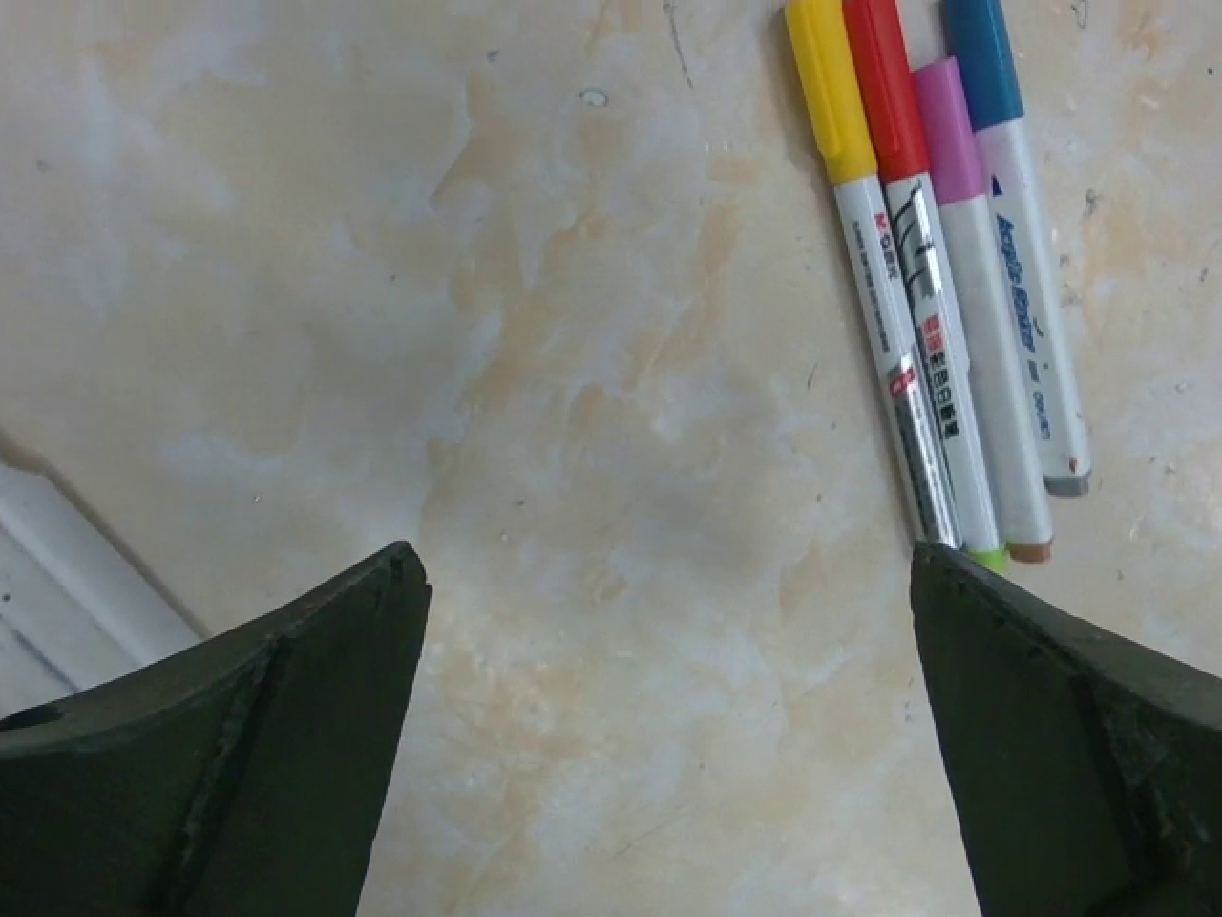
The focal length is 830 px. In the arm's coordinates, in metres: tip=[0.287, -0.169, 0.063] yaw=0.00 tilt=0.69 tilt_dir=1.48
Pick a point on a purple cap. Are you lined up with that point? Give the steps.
Purple cap: at (949, 138)
Going straight down, the gripper lands at: (652, 498)
Gap right in the picture ~ 0.066 m
Gap up in the picture ~ 0.083 m
Picture right, in the arm's axes = (cos(yaw), sin(yaw)) = (cos(0.00), sin(0.00)) = (1.000, 0.000)
Picture up, in the arm's axes = (-sin(yaw), cos(yaw)) = (0.000, 1.000)
Move = gap right * picture right + gap up * picture up = 0.066 * (1.000, 0.000) + 0.083 * (0.000, 1.000) = (0.066, 0.083) m
New position = tip + move = (0.287, -0.169) + (0.066, 0.083) = (0.353, -0.086) m
Length of the move = sqrt(0.066**2 + 0.083**2) = 0.106 m
Lined up (within 0.02 m)? 0.106 >= 0.02, so no
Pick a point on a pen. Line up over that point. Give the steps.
Pen: at (900, 377)
Going straight down, the gripper lands at: (652, 498)
Gap right in the picture ~ 0.057 m
Gap up in the picture ~ 0.030 m
Picture right, in the arm's axes = (cos(yaw), sin(yaw)) = (cos(0.00), sin(0.00)) = (1.000, 0.000)
Picture up, in the arm's axes = (-sin(yaw), cos(yaw)) = (0.000, 1.000)
Move = gap right * picture right + gap up * picture up = 0.057 * (1.000, 0.000) + 0.030 * (0.000, 1.000) = (0.057, 0.030) m
New position = tip + move = (0.287, -0.169) + (0.057, 0.030) = (0.344, -0.139) m
Length of the move = sqrt(0.057**2 + 0.030**2) = 0.064 m
Lined up to begin with (within 0.02 m)? 0.064 >= 0.02, so no
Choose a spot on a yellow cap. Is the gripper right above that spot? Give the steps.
Yellow cap: at (842, 125)
Going straight down, the gripper lands at: (652, 498)
Gap right in the picture ~ 0.041 m
Gap up in the picture ~ 0.085 m
Picture right, in the arm's axes = (cos(yaw), sin(yaw)) = (cos(0.00), sin(0.00)) = (1.000, 0.000)
Picture up, in the arm's axes = (-sin(yaw), cos(yaw)) = (0.000, 1.000)
Move = gap right * picture right + gap up * picture up = 0.041 * (1.000, 0.000) + 0.085 * (0.000, 1.000) = (0.041, 0.085) m
New position = tip + move = (0.287, -0.169) + (0.041, 0.085) = (0.328, -0.084) m
Length of the move = sqrt(0.041**2 + 0.085**2) = 0.094 m
Lined up (within 0.02 m)? 0.094 >= 0.02, so no
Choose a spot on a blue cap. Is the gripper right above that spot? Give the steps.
Blue cap: at (1001, 113)
Going straight down, the gripper lands at: (652, 498)
Gap right in the picture ~ 0.077 m
Gap up in the picture ~ 0.088 m
Picture right, in the arm's axes = (cos(yaw), sin(yaw)) = (cos(0.00), sin(0.00)) = (1.000, 0.000)
Picture up, in the arm's axes = (-sin(yaw), cos(yaw)) = (0.000, 1.000)
Move = gap right * picture right + gap up * picture up = 0.077 * (1.000, 0.000) + 0.088 * (0.000, 1.000) = (0.077, 0.088) m
New position = tip + move = (0.287, -0.169) + (0.077, 0.088) = (0.364, -0.081) m
Length of the move = sqrt(0.077**2 + 0.088**2) = 0.117 m
Lined up (within 0.02 m)? 0.117 >= 0.02, so no
